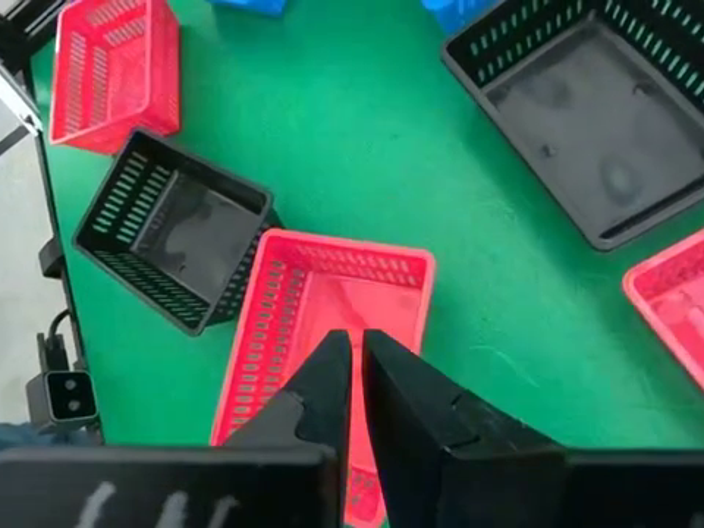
Check whether the distance from the camera to pixel [581, 121] exceeds 10 cm.
Yes.
Check whether the distance from the camera to pixel [153, 291] exceeds 14 cm.
Yes.
Check whether the distance from the camera to pixel [6, 82] exceeds 37 cm.
Yes.
Check whether the distance from the camera to pixel [678, 140] exceeds 40 cm.
No.
Check whether the distance from the camera to pixel [643, 342] exceeds 50 cm.
No.
